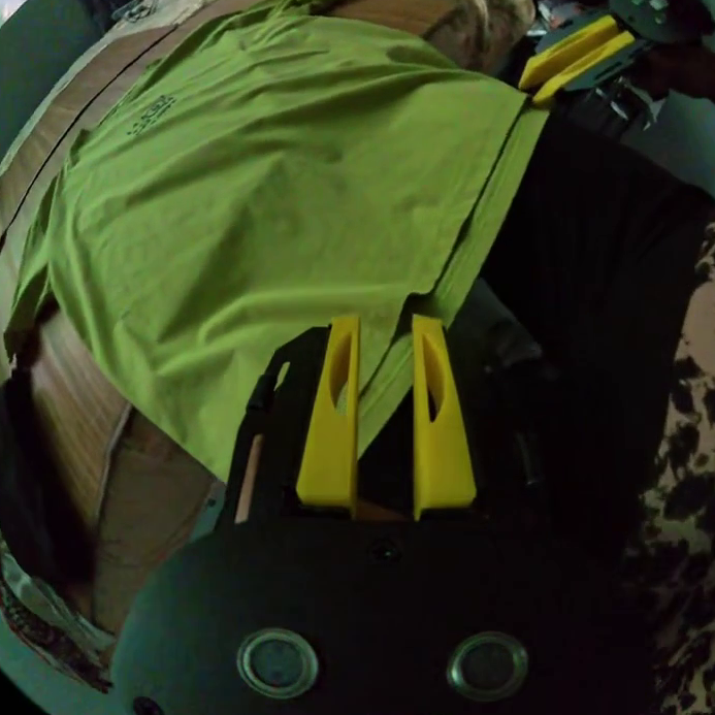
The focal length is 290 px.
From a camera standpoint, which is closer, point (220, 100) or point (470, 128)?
point (470, 128)

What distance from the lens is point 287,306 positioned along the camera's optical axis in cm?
32.9

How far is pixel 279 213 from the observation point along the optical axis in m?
0.34

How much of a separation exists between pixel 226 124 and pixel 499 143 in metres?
0.42

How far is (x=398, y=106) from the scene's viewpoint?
1.073 ft

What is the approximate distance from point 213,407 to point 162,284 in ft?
0.62

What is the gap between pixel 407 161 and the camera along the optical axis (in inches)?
12.55

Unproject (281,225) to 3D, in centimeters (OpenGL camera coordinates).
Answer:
(-10.1, 16.6, -34.4)

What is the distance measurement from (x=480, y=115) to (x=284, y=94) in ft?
1.01

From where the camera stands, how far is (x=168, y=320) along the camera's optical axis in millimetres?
350

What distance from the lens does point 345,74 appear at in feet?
1.10

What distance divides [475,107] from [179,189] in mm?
454

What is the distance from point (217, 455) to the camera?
0.979 feet

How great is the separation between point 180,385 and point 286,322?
15.4 centimetres

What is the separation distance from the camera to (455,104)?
29.8 centimetres

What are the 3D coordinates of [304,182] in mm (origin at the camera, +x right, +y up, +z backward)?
(-75, 230, -342)

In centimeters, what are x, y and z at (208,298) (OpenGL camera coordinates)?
(-19.3, 7.2, -34.7)

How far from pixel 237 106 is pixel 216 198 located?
0.644 ft

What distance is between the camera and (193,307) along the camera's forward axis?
0.35m
